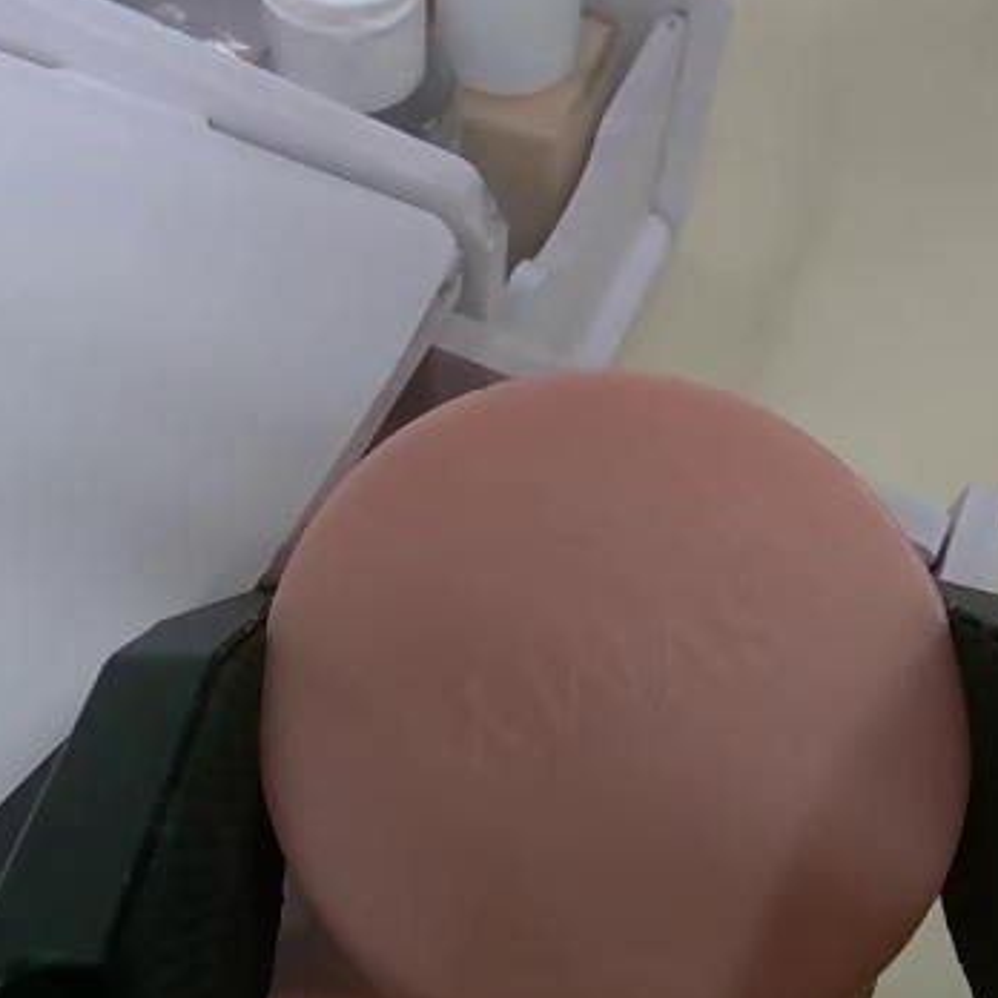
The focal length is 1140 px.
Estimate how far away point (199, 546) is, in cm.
10.8
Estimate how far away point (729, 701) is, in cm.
8.0
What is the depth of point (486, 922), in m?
0.076
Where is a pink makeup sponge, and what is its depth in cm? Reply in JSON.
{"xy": [618, 712], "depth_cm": 8.0}
